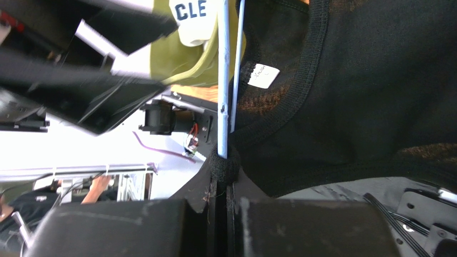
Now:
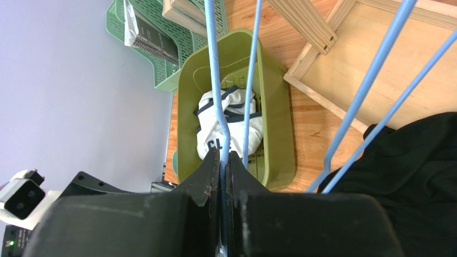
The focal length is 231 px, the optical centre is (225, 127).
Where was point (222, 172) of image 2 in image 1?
on the gripper
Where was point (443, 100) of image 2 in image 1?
out of view
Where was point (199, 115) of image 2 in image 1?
out of view
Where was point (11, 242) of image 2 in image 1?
out of view
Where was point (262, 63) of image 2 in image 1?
out of view
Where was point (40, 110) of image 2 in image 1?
out of view
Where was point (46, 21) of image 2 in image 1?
out of view
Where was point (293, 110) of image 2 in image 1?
out of view
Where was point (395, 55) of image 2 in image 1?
out of view
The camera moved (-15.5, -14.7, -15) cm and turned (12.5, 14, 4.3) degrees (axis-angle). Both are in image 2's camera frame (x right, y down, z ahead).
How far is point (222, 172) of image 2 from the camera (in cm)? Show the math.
Match in image 1: it moves with the camera, so can't triangulate
Depth by eye ≈ 10.8 cm
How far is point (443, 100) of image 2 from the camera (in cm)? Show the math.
Match in image 1: out of view, so can't triangulate
Depth by eye ≈ 38.9 cm
